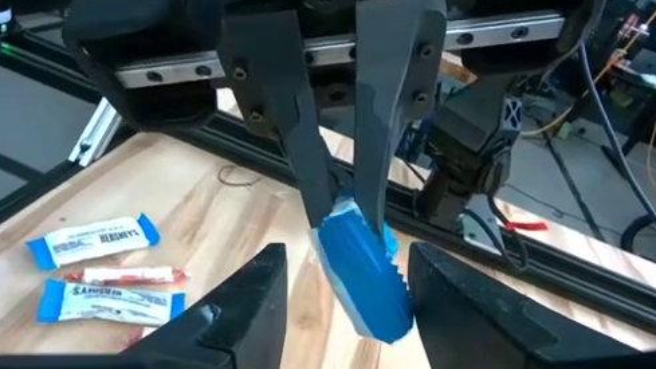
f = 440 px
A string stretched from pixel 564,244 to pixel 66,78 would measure 687 millimetres.
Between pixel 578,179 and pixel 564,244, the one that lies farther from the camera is pixel 578,179.
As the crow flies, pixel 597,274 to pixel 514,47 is 482 millimetres.
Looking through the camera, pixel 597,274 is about 547 millimetres away.
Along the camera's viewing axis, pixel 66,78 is 514 millimetres out.
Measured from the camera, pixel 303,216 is 471 millimetres away.
